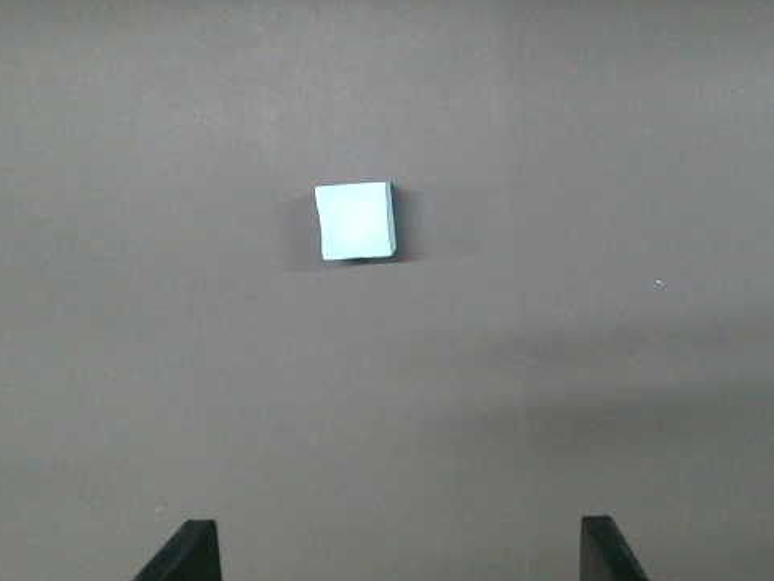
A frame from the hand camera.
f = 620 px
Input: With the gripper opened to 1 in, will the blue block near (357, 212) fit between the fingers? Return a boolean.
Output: False
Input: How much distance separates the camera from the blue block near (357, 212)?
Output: Maybe 52.2 cm.
